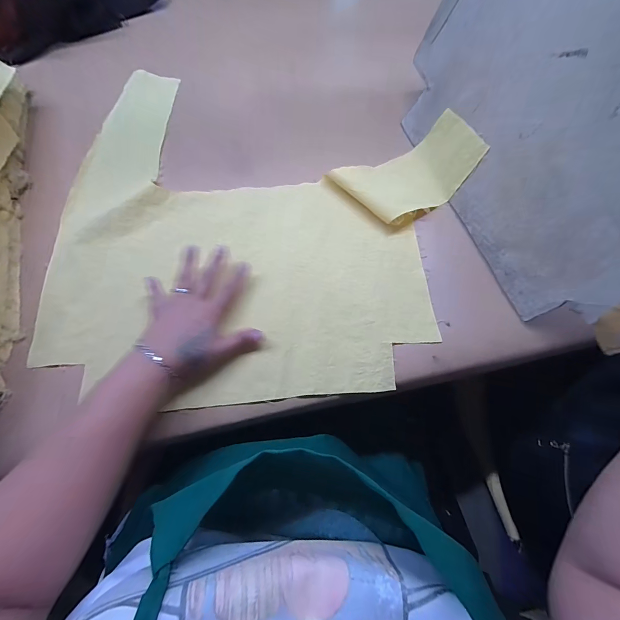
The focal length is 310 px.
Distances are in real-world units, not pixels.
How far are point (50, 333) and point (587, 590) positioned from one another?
54.9 cm

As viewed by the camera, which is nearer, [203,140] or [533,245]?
[533,245]

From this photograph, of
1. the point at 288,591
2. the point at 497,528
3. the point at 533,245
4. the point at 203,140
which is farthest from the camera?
the point at 497,528

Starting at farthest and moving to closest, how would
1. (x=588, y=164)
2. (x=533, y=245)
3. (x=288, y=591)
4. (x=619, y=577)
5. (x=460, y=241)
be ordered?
1. (x=460, y=241)
2. (x=533, y=245)
3. (x=588, y=164)
4. (x=619, y=577)
5. (x=288, y=591)

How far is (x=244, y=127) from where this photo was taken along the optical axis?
476 millimetres

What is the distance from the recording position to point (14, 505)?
0.213m

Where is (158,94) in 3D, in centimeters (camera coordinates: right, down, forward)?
(-23.4, -33.3, 46.8)

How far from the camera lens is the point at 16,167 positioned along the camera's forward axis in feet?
1.365

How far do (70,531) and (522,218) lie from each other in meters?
0.510

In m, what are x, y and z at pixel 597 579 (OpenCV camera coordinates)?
(0.209, 0.196, 0.223)

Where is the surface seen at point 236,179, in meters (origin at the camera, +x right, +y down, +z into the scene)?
(-0.112, -0.201, 0.467)

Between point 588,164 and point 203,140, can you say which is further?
point 203,140

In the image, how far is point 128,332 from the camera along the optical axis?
1.198 ft

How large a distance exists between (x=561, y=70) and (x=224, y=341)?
419 mm

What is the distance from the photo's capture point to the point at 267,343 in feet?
1.140

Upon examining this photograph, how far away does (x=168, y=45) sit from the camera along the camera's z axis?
1.823 feet

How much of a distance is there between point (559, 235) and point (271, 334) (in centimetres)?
32.0

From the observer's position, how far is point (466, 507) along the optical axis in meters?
0.540

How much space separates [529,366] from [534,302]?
0.189 meters

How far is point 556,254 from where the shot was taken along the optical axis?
31.4 cm

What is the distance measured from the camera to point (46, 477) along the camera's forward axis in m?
0.227

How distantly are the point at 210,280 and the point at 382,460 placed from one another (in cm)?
31.2

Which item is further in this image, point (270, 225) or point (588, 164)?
point (270, 225)
